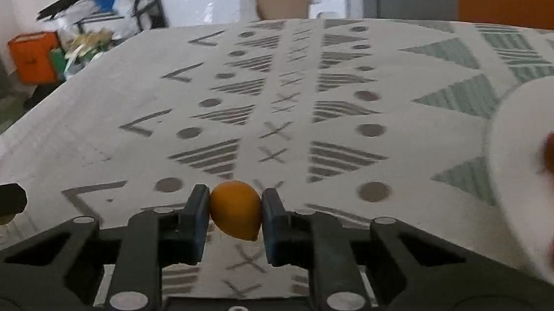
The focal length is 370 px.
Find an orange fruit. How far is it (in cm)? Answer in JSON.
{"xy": [234, 207], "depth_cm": 12.2}
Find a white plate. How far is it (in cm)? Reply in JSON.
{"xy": [528, 111], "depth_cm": 18.1}
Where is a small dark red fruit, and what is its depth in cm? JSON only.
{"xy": [553, 162], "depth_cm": 16.0}
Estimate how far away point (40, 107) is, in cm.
37.0
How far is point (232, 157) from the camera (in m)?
0.243
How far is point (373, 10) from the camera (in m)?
1.535
